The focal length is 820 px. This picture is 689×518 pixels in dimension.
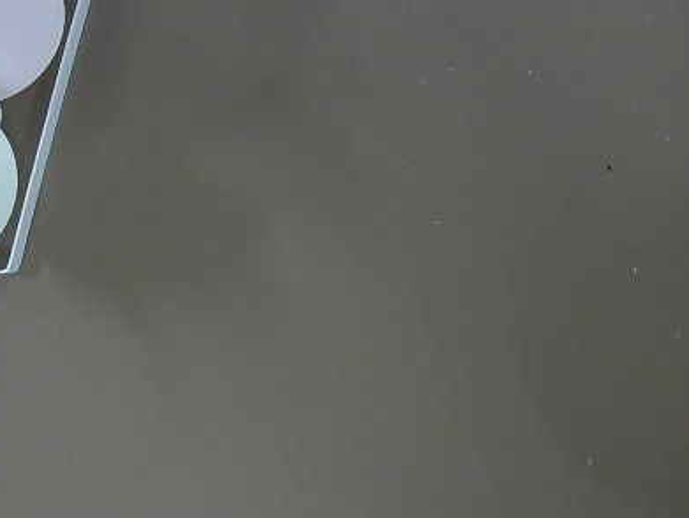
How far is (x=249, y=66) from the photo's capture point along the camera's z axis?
17.12 inches

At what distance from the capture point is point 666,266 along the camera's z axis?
43.9cm

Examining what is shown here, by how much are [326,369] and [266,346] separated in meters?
0.034

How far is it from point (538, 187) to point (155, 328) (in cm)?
21.4

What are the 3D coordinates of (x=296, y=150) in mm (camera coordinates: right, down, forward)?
(-25, -57, 435)

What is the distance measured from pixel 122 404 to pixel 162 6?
215 mm

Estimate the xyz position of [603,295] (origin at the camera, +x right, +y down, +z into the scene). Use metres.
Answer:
(0.132, 0.019, 0.437)

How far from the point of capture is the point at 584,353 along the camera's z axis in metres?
0.436

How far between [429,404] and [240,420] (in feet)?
0.326

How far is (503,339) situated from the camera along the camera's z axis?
43.5cm

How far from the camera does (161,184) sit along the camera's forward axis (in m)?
0.432

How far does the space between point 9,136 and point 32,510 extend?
203 millimetres

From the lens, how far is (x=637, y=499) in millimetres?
435

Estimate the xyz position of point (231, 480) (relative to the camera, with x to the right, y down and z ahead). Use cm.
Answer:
(-6.0, 11.7, 42.9)

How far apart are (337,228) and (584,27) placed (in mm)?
164

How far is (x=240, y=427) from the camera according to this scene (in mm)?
430

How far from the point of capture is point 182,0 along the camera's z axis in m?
0.435

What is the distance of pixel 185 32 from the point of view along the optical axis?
0.434 meters
